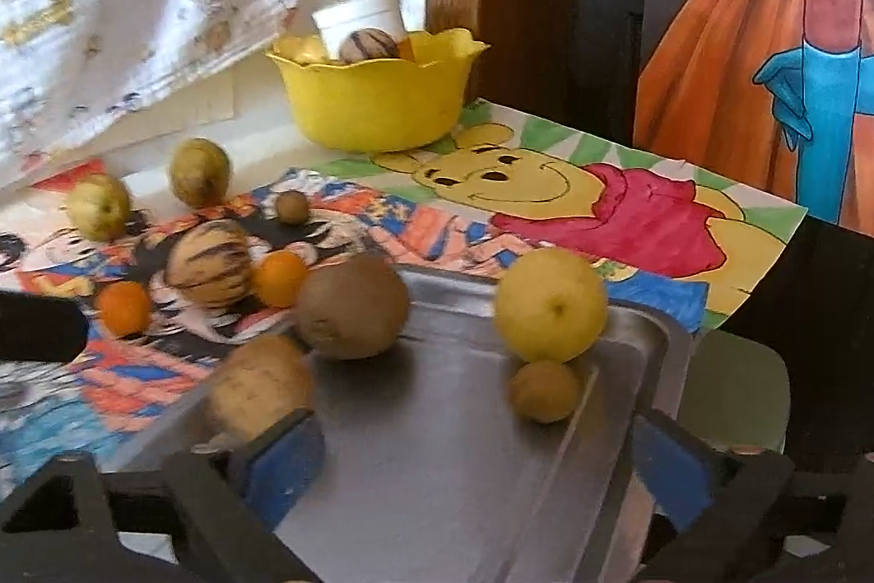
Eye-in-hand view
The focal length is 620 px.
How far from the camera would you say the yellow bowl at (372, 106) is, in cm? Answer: I'd say 51.0 centimetres.
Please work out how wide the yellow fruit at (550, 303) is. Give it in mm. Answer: Just about 51 millimetres.
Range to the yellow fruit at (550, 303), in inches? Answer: About 10.4 inches from the camera.
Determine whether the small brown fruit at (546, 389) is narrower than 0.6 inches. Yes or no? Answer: No.
